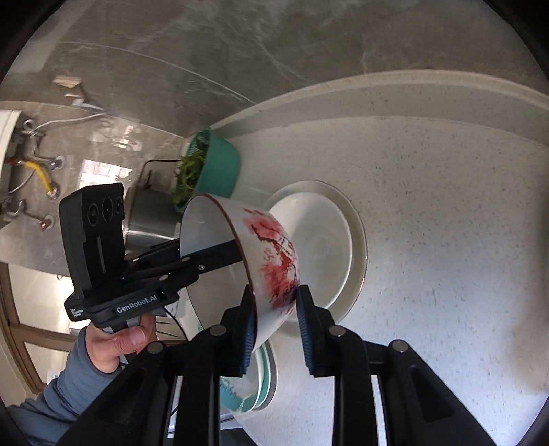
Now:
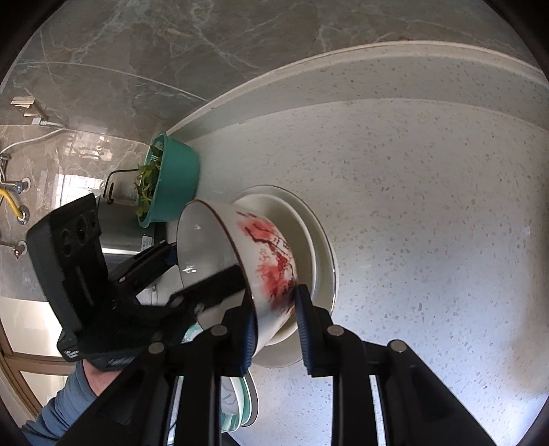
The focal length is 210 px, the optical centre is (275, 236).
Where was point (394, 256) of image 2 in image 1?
[413, 247]
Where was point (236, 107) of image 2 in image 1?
[282, 112]
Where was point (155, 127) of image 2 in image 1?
[194, 123]
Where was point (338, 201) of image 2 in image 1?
[369, 200]
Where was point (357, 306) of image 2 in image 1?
[380, 289]
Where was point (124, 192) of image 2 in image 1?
[159, 181]
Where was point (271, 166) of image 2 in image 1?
[311, 167]
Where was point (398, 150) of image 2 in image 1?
[420, 161]
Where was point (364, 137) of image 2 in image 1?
[393, 148]
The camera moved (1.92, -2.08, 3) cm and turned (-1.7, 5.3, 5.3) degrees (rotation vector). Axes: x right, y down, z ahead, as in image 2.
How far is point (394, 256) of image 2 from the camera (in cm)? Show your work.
In image 1: (413, 247)
Lens distortion: too large to triangulate
Estimated depth: about 14.0 cm
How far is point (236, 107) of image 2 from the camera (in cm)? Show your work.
In image 1: (282, 112)
Lens distortion: too large to triangulate
Estimated depth: about 24.0 cm
